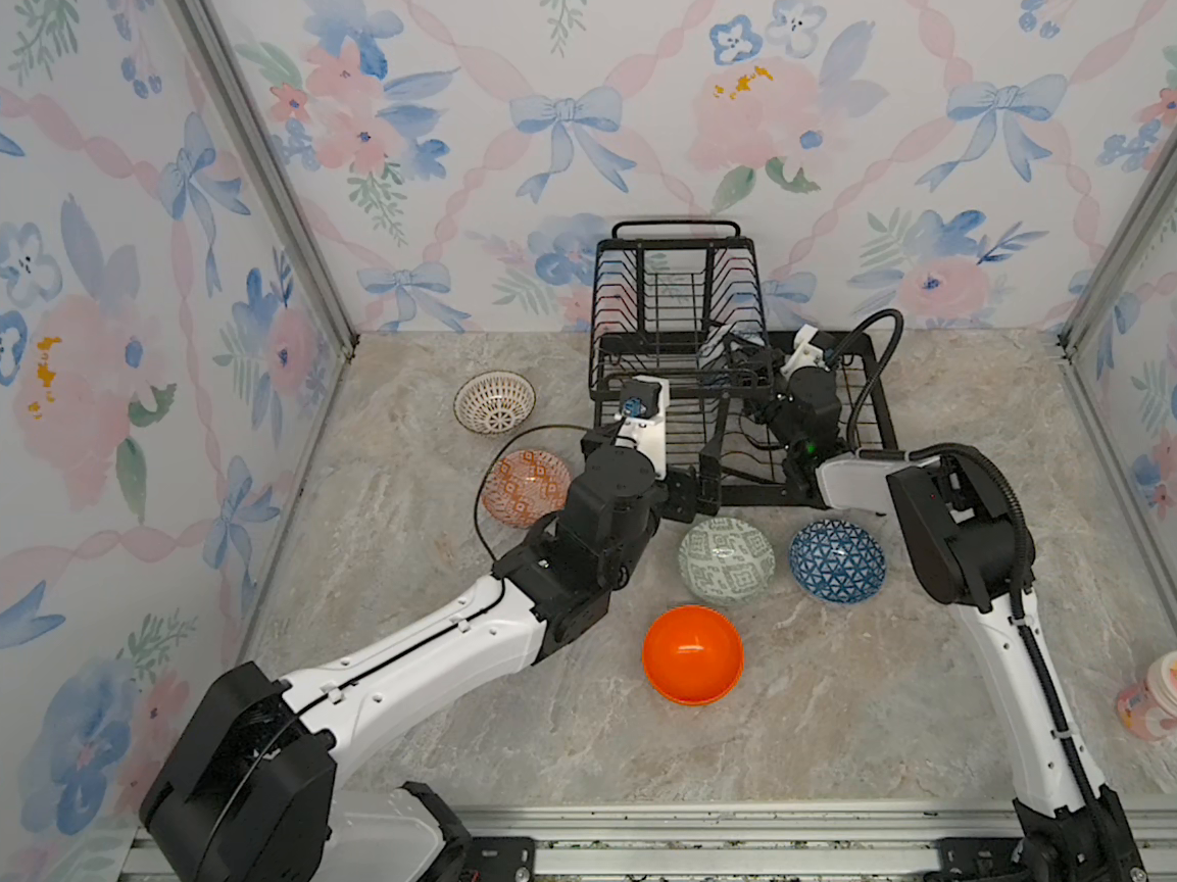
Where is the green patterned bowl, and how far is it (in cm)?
(727, 560), 96.1 cm
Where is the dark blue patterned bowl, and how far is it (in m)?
(839, 562), 0.963 m
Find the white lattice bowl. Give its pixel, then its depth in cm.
(497, 402), 111.6 cm
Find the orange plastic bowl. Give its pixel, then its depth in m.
(693, 654), 0.873 m
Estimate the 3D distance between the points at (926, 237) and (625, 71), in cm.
49.5
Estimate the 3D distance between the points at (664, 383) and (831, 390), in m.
0.281
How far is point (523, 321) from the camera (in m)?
1.227
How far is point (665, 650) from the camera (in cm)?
86.3
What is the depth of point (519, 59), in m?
0.923
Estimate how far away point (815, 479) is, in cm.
89.0
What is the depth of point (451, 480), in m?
1.064
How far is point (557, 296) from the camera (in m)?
1.195
